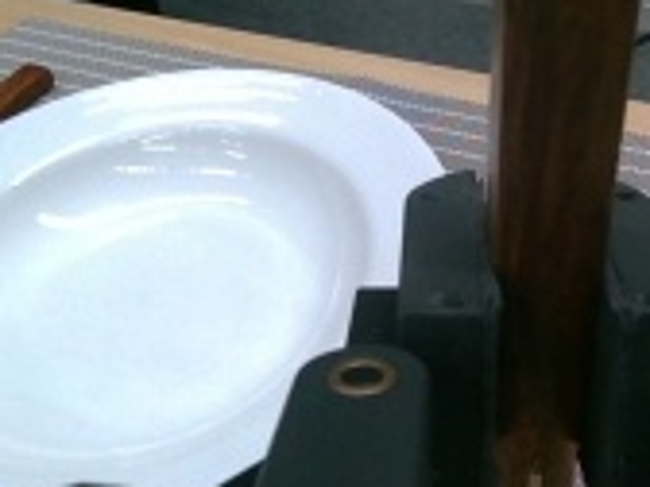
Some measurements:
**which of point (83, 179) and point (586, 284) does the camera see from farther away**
point (83, 179)

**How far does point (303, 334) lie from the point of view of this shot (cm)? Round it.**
28

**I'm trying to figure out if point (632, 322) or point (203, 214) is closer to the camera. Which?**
point (632, 322)

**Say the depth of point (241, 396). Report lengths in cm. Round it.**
27

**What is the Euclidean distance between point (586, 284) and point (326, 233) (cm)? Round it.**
23

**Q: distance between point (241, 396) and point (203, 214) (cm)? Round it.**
9

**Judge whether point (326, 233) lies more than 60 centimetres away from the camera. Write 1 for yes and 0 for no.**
0

